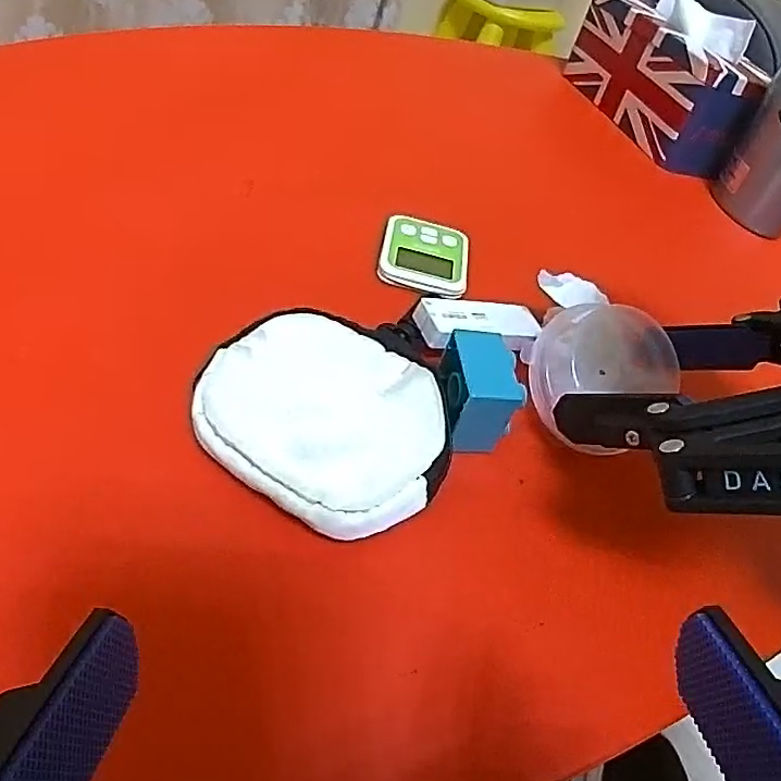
**Question:** To tow the Union Jack tissue box seen at (686, 103) closer to the centre of the photo, which side of it should the rope be tied to, right or left?
**Answer:** Left

**Question:** If this photo were printed as a transparency, would the Union Jack tissue box seen at (686, 103) appear on the left or right when viewed face-down?
**Answer:** Left

